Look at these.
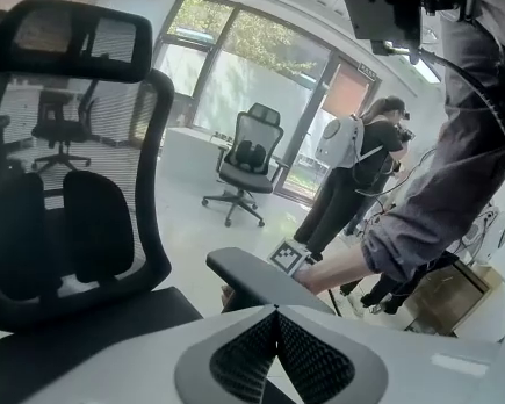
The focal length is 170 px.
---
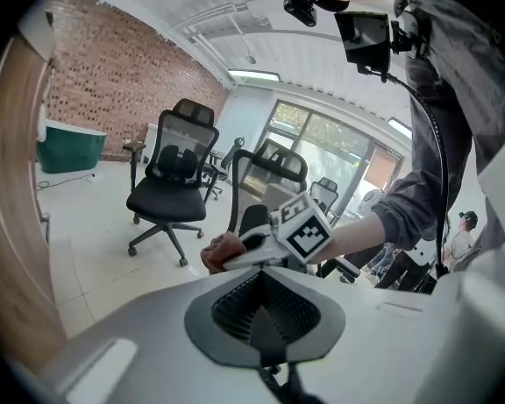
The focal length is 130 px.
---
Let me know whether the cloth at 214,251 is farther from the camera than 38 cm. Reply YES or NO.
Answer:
NO
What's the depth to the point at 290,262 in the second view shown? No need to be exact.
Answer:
approx. 19 cm
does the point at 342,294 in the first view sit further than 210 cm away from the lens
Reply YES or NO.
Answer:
NO
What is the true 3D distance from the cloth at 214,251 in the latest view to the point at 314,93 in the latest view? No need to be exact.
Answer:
approx. 355 cm
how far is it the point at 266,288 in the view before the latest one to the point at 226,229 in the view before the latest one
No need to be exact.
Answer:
approx. 130 cm
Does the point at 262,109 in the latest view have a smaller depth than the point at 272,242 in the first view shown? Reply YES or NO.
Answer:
NO
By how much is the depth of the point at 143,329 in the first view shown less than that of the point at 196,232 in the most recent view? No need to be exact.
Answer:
103 cm
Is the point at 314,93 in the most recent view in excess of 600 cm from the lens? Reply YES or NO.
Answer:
NO
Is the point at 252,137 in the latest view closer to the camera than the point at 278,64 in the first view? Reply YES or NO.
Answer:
NO
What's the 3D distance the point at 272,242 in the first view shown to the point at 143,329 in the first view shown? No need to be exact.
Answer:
approx. 138 cm
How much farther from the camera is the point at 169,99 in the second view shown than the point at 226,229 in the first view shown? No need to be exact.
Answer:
54 cm
